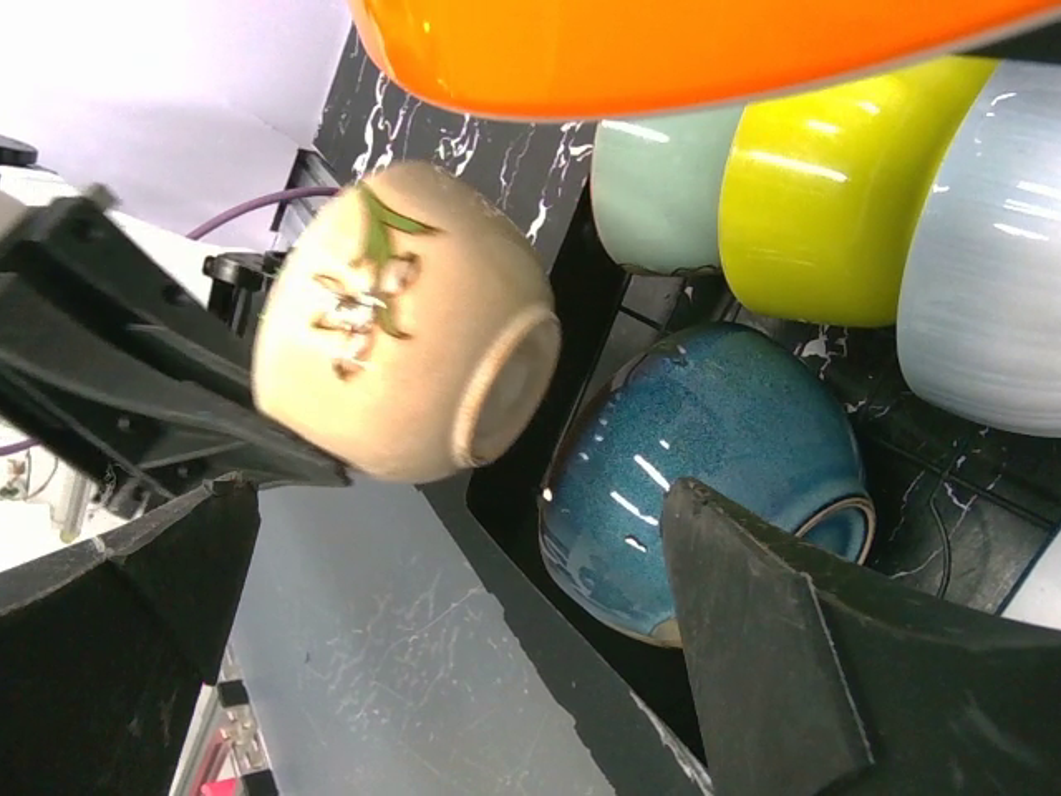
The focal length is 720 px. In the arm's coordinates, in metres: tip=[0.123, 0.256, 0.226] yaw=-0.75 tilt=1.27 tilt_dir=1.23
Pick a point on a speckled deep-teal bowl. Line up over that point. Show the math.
Speckled deep-teal bowl: pixel (717, 413)
Going straight down, the gripper lands at: (895, 511)
Gap right in the image ≈ -0.005 m
Gap up in the image ≈ 0.028 m
Image right, in the arm's axes = (cos(yaw), sin(yaw)) = (cos(-0.75), sin(-0.75)) = (0.732, -0.682)
Image up, in the arm's axes = (-sin(yaw), cos(yaw)) = (0.682, 0.732)
Move = gap right * image right + gap up * image up = -0.005 * (0.732, -0.682) + 0.028 * (0.682, 0.732) = (0.015, 0.024) m
Goal = tip + move = (0.123, 0.256) + (0.015, 0.024) = (0.138, 0.280) m
Length of the move = sqrt(0.015^2 + 0.024^2) = 0.028 m
Lined up before the move (within 0.02 m)? 0.028 >= 0.02, so no
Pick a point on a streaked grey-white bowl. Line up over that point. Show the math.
Streaked grey-white bowl: pixel (1045, 327)
Going straight down, the gripper lands at: (895, 511)
Gap right in the image ≈ 0.080 m
Gap up in the image ≈ 0.034 m
Image right, in the arm's axes = (cos(yaw), sin(yaw)) = (cos(-0.75), sin(-0.75)) = (0.732, -0.682)
Image up, in the arm's axes = (-sin(yaw), cos(yaw)) = (0.682, 0.732)
Move = gap right * image right + gap up * image up = 0.080 * (0.732, -0.682) + 0.034 * (0.682, 0.732) = (0.082, -0.030) m
Goal = tip + move = (0.123, 0.256) + (0.082, -0.030) = (0.205, 0.226) m
Length of the move = sqrt(0.082^2 + (-0.030)^2) = 0.087 m
Lined up before the move (within 0.02 m)? 0.087 >= 0.02, so no
